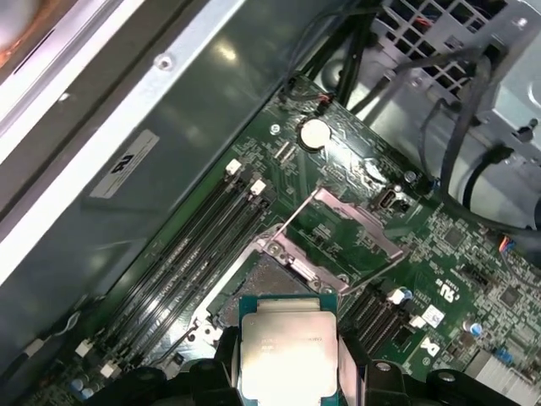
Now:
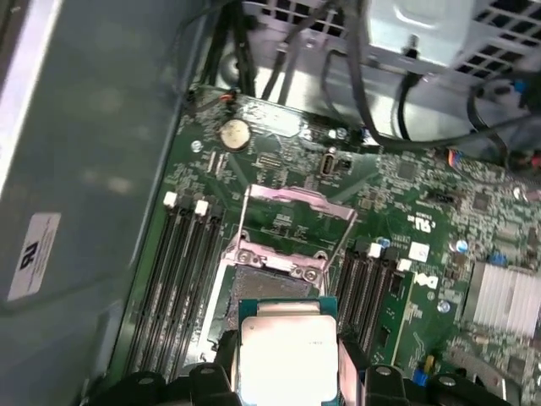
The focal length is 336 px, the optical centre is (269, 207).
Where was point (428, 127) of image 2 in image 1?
[489, 206]
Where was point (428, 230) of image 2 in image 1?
[450, 300]
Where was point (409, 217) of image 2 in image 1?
[438, 281]
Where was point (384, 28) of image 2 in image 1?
[511, 101]
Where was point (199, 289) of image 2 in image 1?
[220, 260]
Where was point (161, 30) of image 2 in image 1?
[305, 13]
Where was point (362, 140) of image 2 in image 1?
[427, 191]
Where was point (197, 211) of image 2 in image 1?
[252, 188]
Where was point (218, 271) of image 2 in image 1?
[244, 251]
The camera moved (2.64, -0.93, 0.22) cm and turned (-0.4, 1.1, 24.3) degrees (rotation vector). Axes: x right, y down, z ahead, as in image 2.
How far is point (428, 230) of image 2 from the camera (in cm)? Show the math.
Match in image 1: (450, 300)
Lens distortion: small
Corrected for the turn = (450, 300) rotated by (0.4, -1.1, -24.3) degrees = (463, 216)
Shift in x = 463 - 428 = 35 px
Pixels from centre = 463 - 269 = 194 px
Depth = (focal length × move right - pixels from centre × move ahead) / shift = (336 × 2.64 - 194 × 0.22) / 35 = (887.04 - 42.68) / 35 = 844.36 / 35 = 24.1 cm
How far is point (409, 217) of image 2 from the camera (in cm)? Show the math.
Match in image 1: (438, 281)
Lens distortion: small
Corrected for the turn = (438, 281) rotated by (0.4, -1.1, -24.3) degrees = (445, 204)
Shift in x = 445 - 409 = 36 px
Pixels from centre = 445 - 269 = 176 px
Depth = (focal length × move right - pixels from centre × move ahead) / shift = (336 × 2.64 - 176 × 0.22) / 36 = (887.04 - 38.72) / 36 = 848.32 / 36 = 23.6 cm
